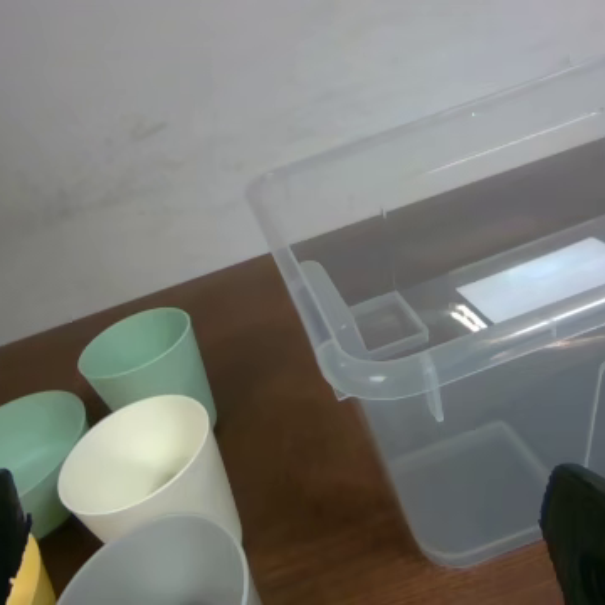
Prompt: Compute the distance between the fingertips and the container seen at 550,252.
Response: 42.4 cm.

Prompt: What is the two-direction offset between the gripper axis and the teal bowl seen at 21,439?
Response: Left 20.5 cm, down 20.3 cm.

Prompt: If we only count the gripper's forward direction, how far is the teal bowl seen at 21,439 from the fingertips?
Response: 25.5 cm.

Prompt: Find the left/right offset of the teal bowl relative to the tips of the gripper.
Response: Left 20.5 cm.

